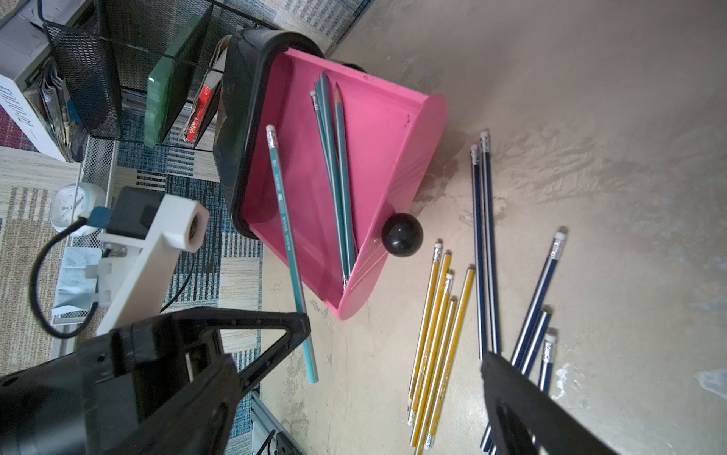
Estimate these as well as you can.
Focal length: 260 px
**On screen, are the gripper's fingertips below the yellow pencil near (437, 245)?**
Yes.

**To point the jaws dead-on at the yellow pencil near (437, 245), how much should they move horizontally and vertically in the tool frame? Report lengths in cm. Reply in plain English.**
In the gripper's frame, pointing the fingers straight at the yellow pencil near (437, 245) calls for a shift of 8.4 cm right and 5.5 cm down.

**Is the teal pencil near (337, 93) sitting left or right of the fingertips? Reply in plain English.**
Relative to the end effector, the teal pencil near (337, 93) falls on the left.

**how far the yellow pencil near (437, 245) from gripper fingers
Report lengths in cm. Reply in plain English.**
Measured at the fingertips, my distance to the yellow pencil near (437, 245) is 20.5 cm.

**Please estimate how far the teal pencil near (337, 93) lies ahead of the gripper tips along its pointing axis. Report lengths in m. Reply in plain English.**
Projected onto the approach axis, the distance from the fingertips to the teal pencil near (337, 93) comes to 0.195 m.

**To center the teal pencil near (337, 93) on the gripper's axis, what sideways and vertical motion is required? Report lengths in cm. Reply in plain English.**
Aligning the claw with the teal pencil near (337, 93) in the end effector's frame takes 2.2 cm left and 8.4 cm up.

